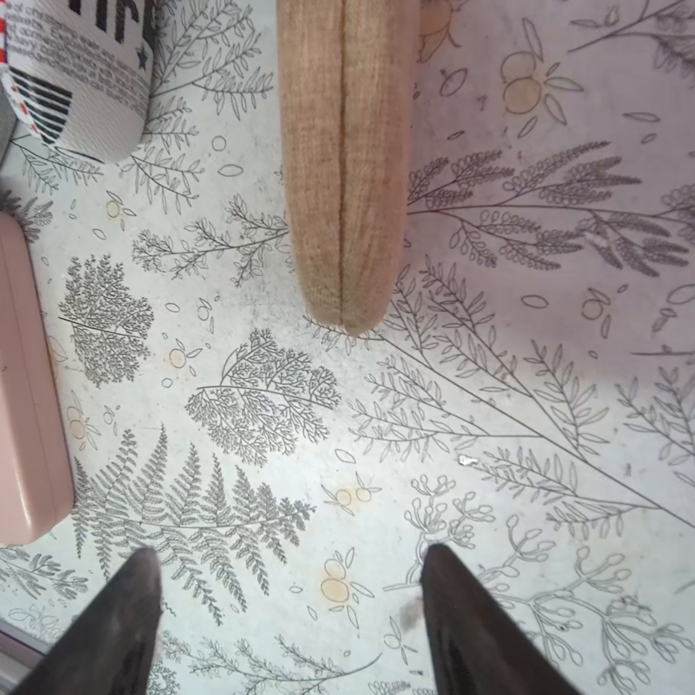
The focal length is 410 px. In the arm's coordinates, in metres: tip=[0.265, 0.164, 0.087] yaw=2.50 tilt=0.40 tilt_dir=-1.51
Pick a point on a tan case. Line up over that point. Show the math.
Tan case: at (344, 167)
Spot straight below the gripper: (343, 438)
Gap right in the image ≈ 0.006 m
Gap up in the image ≈ 0.089 m
Image right, in the arm's axes = (cos(yaw), sin(yaw)) = (cos(2.50), sin(2.50)) = (-0.801, 0.598)
Image up, in the arm's axes = (-sin(yaw), cos(yaw)) = (-0.598, -0.801)
Move = gap right * image right + gap up * image up = 0.006 * (-0.801, 0.598) + 0.089 * (-0.598, -0.801) = (-0.058, -0.068) m
Target = tip + move = (0.265, 0.164) + (-0.058, -0.068) = (0.207, 0.096) m
Length of the move = sqrt((-0.058)^2 + (-0.068)^2) = 0.089 m
Lined up before moving (within 0.02 m)? 0.089 >= 0.02, so no
